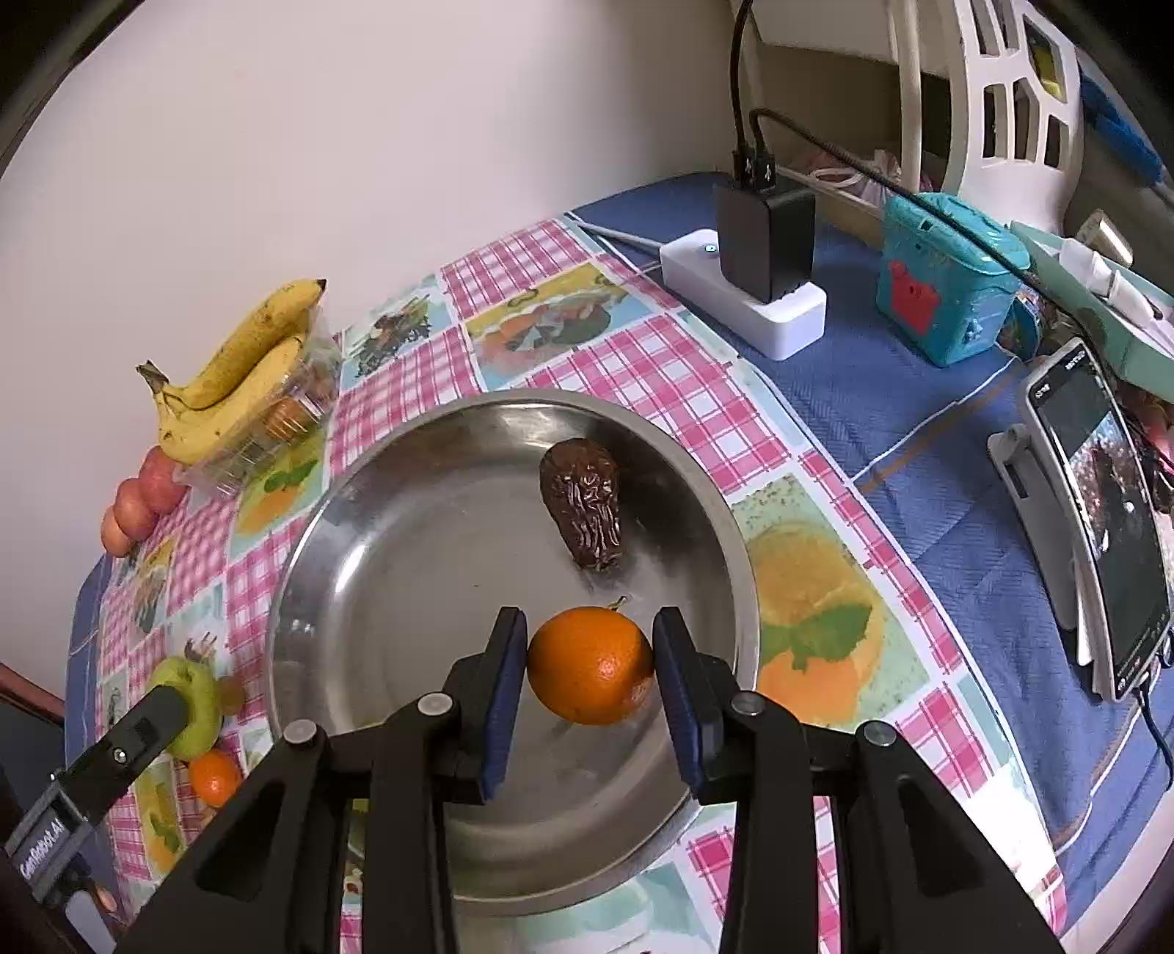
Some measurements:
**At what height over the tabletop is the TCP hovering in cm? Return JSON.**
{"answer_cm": 5.4}

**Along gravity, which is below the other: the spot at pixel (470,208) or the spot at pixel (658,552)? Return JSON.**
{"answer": "spot at pixel (658,552)"}

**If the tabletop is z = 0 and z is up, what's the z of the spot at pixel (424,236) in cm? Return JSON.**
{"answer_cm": 3.8}

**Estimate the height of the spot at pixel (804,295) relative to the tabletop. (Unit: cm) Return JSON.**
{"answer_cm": 2.3}

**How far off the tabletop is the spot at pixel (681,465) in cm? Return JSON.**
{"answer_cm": 3.2}

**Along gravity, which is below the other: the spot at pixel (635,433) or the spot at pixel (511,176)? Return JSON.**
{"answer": "spot at pixel (635,433)"}

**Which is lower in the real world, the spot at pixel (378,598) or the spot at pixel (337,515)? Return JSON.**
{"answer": "spot at pixel (378,598)"}

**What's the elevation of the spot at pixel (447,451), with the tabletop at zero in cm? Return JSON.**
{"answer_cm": 1.7}

